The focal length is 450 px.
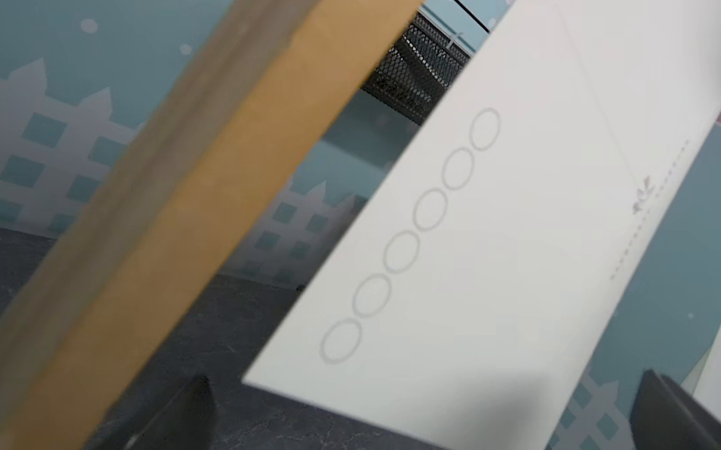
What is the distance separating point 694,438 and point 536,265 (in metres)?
0.044

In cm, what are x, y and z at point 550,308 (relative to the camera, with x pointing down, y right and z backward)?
(2.1, 5.3, -12.1)

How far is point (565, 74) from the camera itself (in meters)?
0.085

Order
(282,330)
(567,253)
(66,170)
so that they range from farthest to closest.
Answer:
(66,170) → (567,253) → (282,330)

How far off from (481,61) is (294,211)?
640 millimetres

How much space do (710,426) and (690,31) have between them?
0.097 metres

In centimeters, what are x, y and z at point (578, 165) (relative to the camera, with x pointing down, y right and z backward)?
(-1.4, 5.4, -10.2)

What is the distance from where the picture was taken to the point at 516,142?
8.5 cm

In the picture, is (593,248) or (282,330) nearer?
(282,330)

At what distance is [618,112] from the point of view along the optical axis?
10.4 cm

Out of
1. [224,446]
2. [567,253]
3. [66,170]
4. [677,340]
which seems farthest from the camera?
[677,340]

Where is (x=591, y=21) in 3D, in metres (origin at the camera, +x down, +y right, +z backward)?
(-0.040, 0.049, -0.083)

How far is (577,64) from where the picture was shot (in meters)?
0.086

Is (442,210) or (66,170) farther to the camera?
(66,170)

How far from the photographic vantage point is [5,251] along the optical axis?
0.485m

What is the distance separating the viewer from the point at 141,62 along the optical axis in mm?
500

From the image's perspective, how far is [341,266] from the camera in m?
0.072

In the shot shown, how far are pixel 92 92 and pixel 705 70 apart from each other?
550mm

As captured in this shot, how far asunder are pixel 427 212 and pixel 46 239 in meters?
0.557

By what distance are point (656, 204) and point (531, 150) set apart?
0.085m

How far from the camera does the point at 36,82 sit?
474mm

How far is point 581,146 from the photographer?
9.9 centimetres

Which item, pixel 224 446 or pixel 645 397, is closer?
pixel 645 397
